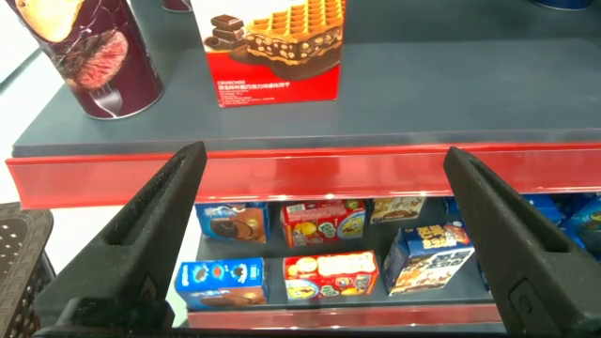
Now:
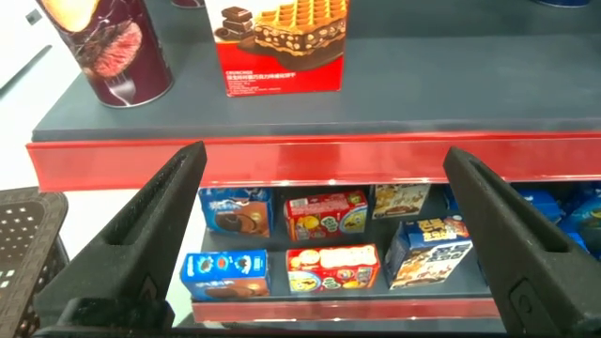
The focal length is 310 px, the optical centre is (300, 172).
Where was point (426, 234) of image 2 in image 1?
[426, 241]
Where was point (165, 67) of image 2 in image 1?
[154, 76]
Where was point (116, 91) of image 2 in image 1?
[102, 103]
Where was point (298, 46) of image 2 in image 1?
[292, 55]
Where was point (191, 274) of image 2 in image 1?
[185, 284]
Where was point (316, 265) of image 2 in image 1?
[314, 273]
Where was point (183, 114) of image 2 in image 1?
[173, 126]
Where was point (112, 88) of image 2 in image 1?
[97, 100]
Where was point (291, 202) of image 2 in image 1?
[288, 208]
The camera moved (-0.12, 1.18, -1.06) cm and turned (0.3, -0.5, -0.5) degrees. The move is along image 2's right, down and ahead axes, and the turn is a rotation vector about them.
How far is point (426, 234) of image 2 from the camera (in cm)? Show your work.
Match in image 1: (426, 241)
Lens distortion: small
Without the rotation = (426, 241) rotated by (-0.3, 0.5, 0.5) degrees = (429, 244)
Disparity in y = 244 - 234 = 10 px
Pixels from centre = 244 - 172 = 72 px
Depth = (focal length * move down - pixels from centre * move ahead) / disparity = (310 * 1.18 - 72 * (-1.06)) / 10 = (365.8 - (-76.32)) / 10 = 442.12 / 10 = 44.2 cm
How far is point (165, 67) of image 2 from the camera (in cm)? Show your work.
Match in image 1: (154, 76)
Lens distortion: small
Without the rotation = (154, 76) rotated by (-0.3, 0.5, 0.5) degrees = (158, 77)
Disparity in y = 77 - 67 = 10 px
Pixels from centre = 77 - 172 = -95 px
Depth = (focal length * move down - pixels from centre * move ahead) / disparity = (310 * 1.18 - (-95) * (-1.06)) / 10 = (365.8 - 100.7) / 10 = 265.1 / 10 = 26.5 cm
